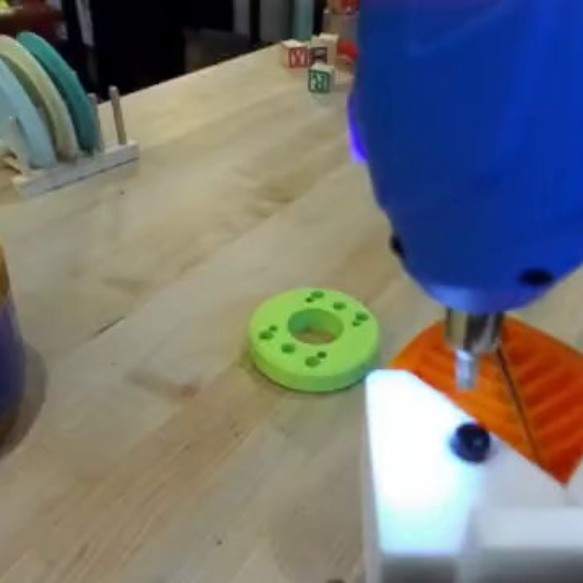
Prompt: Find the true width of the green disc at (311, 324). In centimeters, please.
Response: 8.4

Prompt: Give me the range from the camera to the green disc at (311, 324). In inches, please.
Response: 16.3

